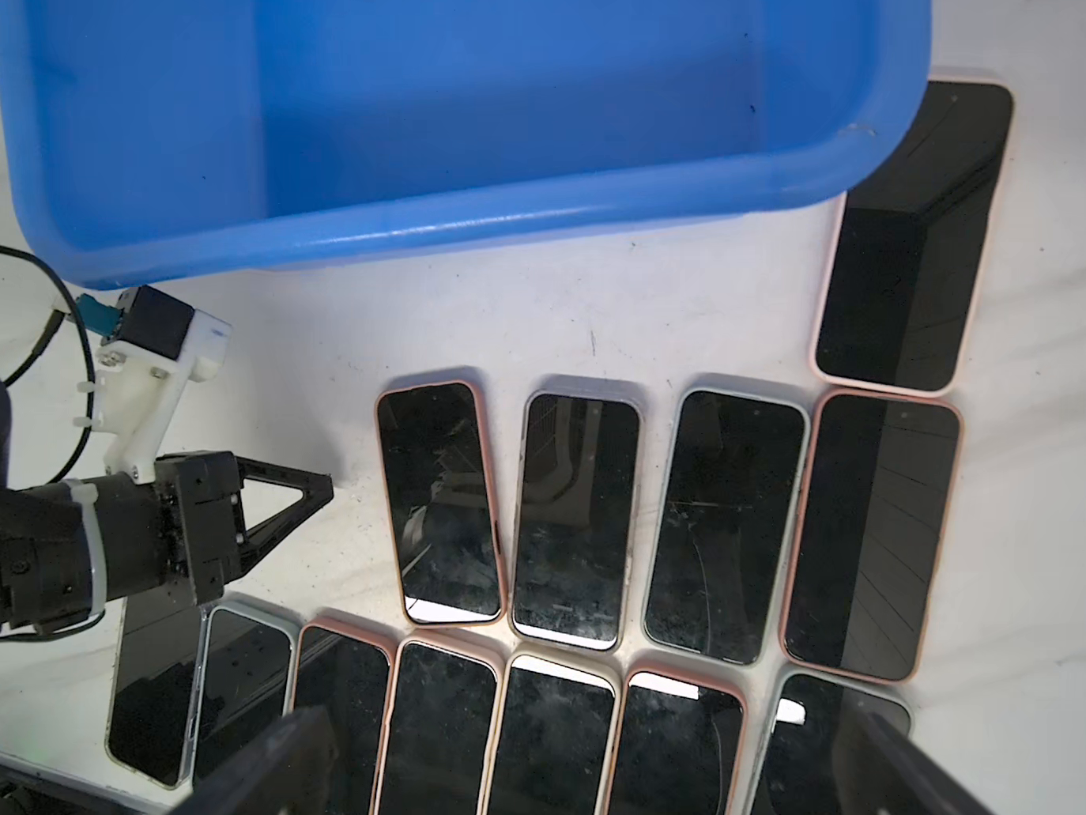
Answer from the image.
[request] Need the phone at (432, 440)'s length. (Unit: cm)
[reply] 14.6 centimetres.
